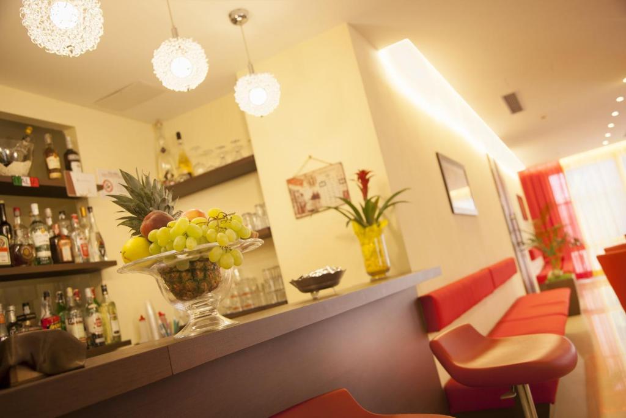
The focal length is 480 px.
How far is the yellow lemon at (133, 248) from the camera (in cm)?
128.6
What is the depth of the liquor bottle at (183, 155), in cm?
389.6
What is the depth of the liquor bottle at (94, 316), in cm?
297.3
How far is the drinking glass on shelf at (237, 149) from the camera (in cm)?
368.2
